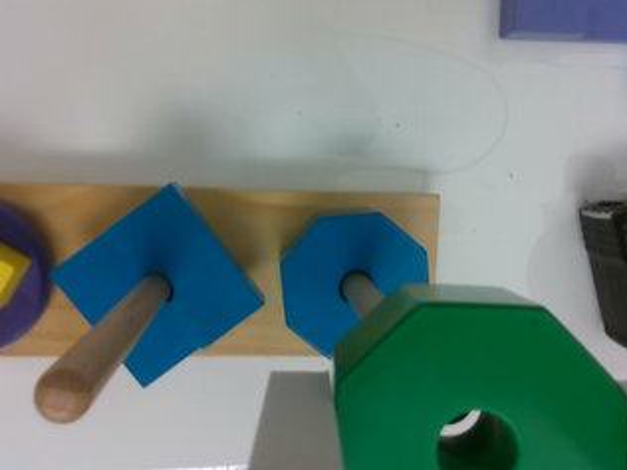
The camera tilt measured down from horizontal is 82 degrees.
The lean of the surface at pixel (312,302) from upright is 85 degrees.
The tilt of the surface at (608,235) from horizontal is 88 degrees.
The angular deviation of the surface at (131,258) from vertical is 81 degrees.
